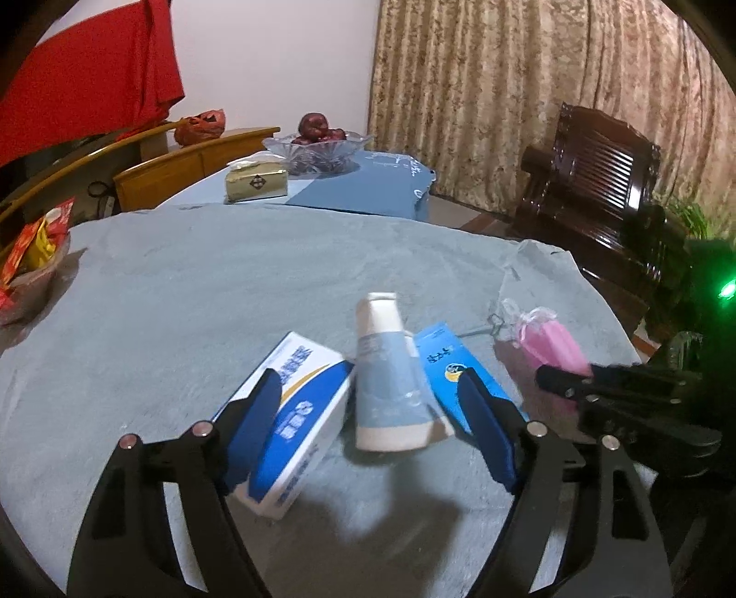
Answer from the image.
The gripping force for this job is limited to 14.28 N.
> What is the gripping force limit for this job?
14.28 N
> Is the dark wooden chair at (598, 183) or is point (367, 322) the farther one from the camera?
The dark wooden chair at (598, 183).
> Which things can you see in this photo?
There is a blue-and-white box, a pale tube, a blue packet, a pink item in clear wrapping, a tissue box, a bowl of dark red fruit, a chair and curtains.
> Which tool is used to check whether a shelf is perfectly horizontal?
A spirit level
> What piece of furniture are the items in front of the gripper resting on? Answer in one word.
Table
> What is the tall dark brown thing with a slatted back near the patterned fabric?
It is a wooden chair.
